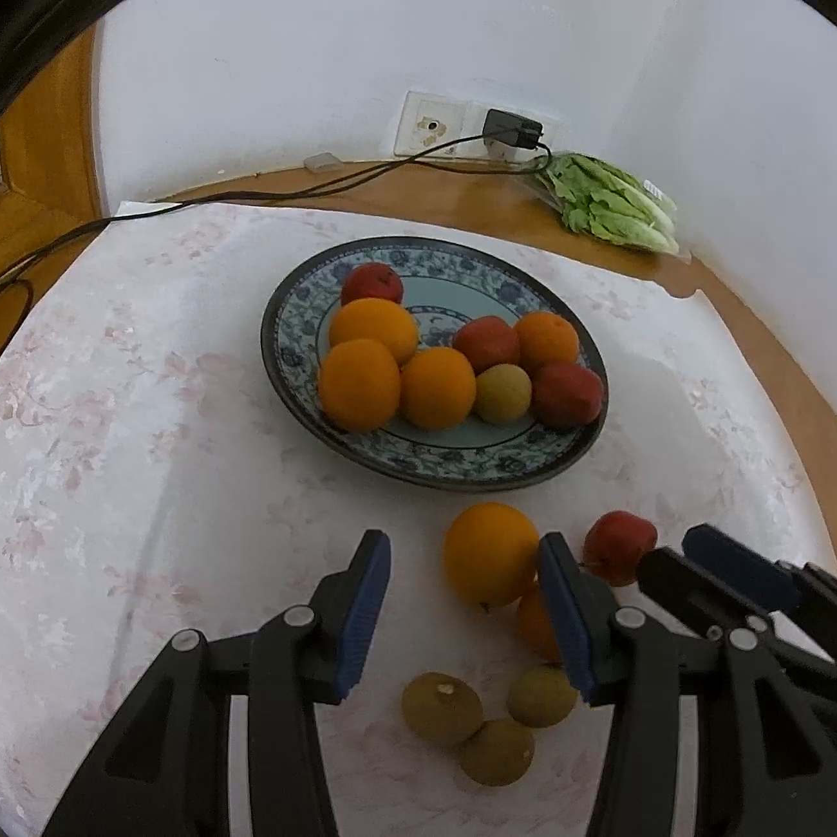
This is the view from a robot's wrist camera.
The orange near (357,382) measures 30 millimeters across.
Between the blue-patterned plate and the orange near (357,382), the one more in the foreground is the orange.
